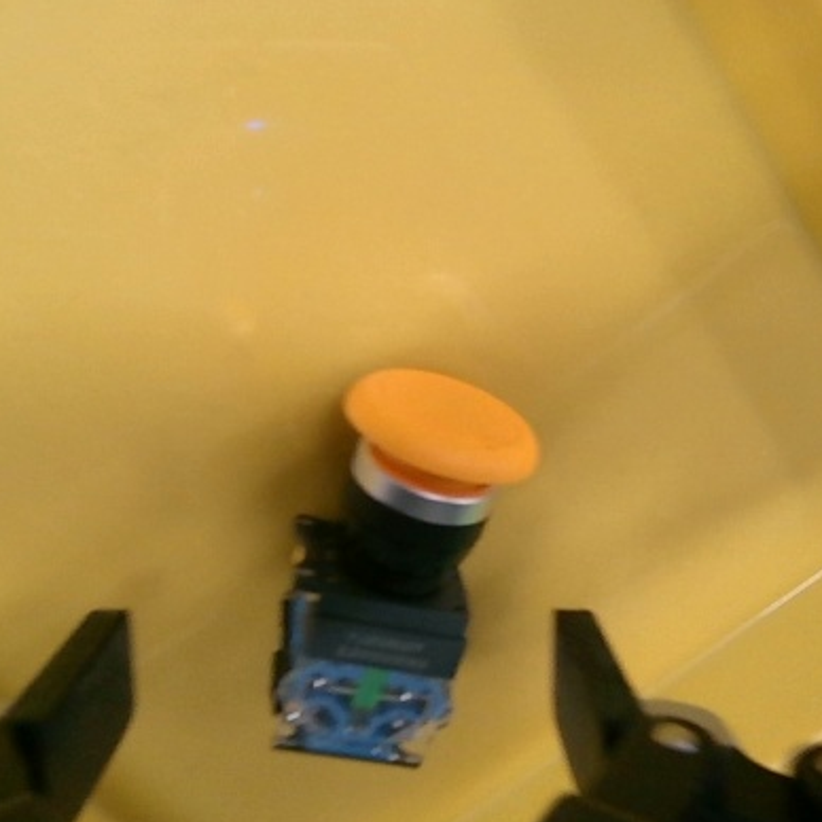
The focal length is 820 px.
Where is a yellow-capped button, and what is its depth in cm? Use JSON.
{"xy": [441, 431], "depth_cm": 15.5}
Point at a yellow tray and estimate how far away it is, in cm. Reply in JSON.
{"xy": [183, 138], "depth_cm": 15.7}
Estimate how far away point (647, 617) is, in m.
0.205
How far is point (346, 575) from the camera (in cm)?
16.4
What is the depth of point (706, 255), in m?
0.178
